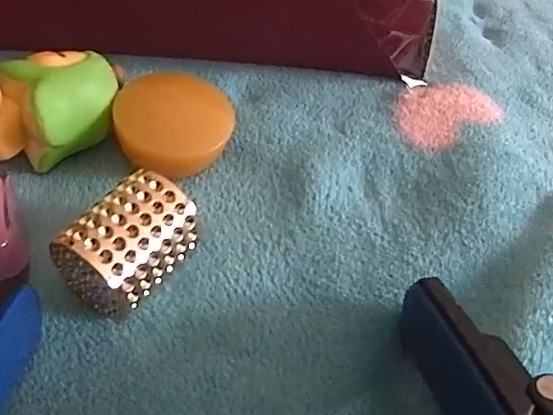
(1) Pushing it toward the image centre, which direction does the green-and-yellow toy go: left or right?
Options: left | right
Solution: right
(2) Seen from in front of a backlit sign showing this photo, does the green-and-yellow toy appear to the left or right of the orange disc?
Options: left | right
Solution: left
